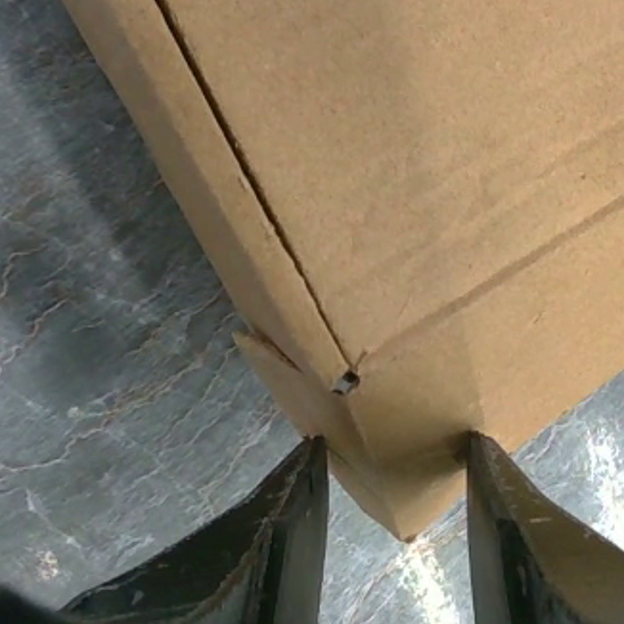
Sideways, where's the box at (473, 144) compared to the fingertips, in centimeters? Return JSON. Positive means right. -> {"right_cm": 1.3}
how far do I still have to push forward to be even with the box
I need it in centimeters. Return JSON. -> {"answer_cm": 1.9}
